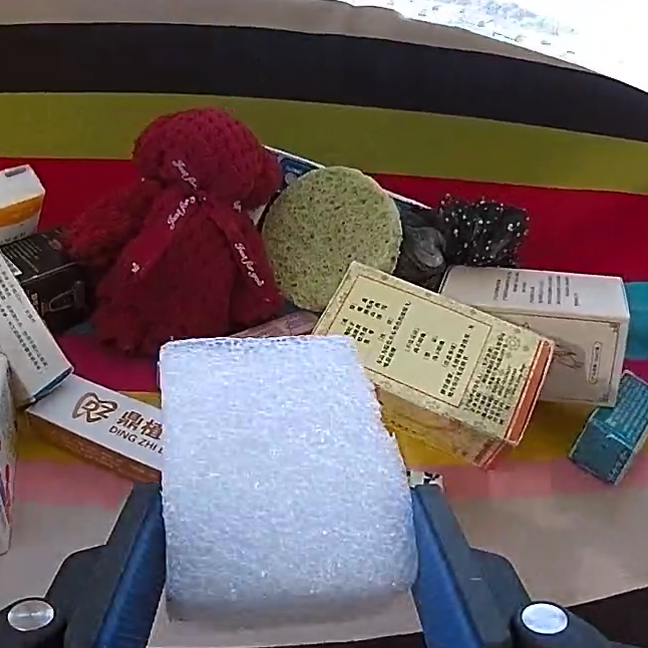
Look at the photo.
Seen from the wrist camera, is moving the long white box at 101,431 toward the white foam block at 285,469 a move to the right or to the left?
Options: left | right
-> right
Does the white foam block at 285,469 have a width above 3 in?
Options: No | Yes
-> No
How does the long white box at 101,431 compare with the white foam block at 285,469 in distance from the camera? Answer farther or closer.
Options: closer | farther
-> farther
